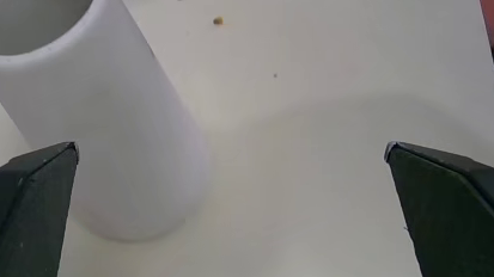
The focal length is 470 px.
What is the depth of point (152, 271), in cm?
25.2
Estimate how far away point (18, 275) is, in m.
0.07
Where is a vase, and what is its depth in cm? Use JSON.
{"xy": [85, 90], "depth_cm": 17.2}
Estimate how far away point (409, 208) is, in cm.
9.4
